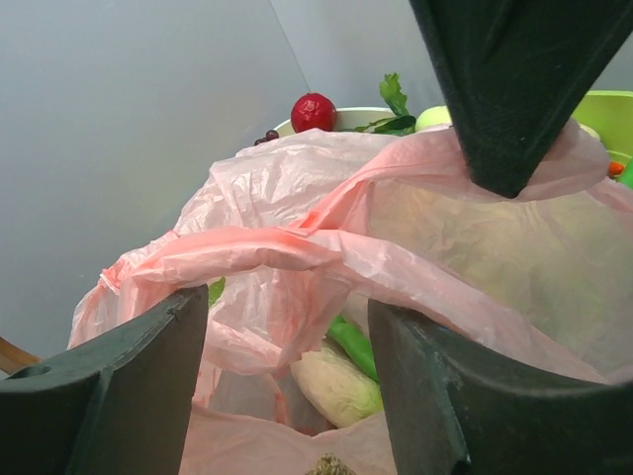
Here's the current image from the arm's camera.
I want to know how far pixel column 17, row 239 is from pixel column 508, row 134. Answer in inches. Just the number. 24.0
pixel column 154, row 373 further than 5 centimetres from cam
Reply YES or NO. YES
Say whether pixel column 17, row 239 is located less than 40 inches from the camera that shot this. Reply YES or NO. YES
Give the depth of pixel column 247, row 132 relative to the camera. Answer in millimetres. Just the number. 760
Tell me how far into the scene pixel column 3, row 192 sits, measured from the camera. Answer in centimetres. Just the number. 51.3
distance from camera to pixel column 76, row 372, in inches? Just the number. 2.7
